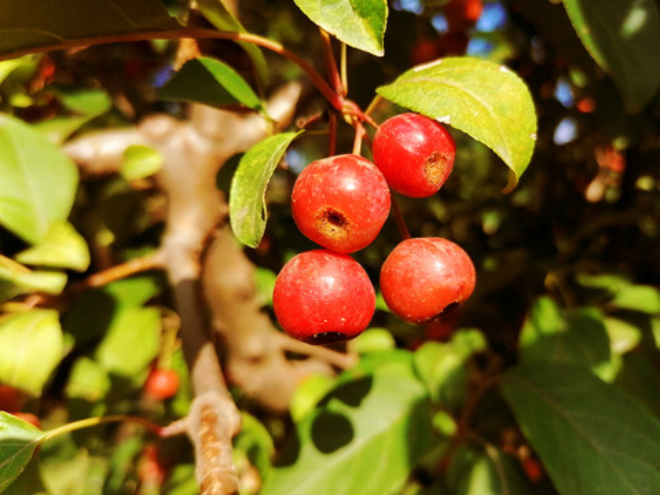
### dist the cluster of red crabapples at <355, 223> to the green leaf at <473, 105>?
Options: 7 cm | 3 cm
3 cm

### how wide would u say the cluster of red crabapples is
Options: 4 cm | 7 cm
4 cm

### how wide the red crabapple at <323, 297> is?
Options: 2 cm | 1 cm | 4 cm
2 cm

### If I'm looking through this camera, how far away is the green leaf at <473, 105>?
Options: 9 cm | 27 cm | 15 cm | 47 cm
15 cm

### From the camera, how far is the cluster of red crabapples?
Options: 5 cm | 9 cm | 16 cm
16 cm

